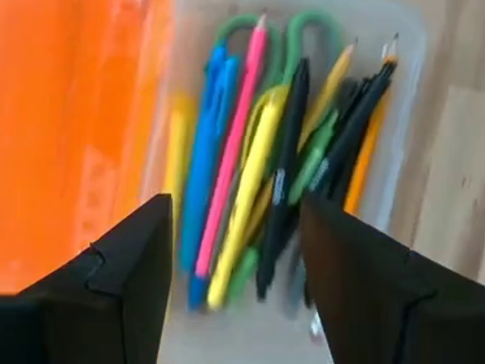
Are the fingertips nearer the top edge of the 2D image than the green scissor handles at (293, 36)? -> no
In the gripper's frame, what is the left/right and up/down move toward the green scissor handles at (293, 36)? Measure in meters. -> right 0.040; up 0.032
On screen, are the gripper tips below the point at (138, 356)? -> no
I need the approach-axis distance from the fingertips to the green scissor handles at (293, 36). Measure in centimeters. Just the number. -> 14.9
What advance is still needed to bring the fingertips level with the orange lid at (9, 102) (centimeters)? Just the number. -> 14.7
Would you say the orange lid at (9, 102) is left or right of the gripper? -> left
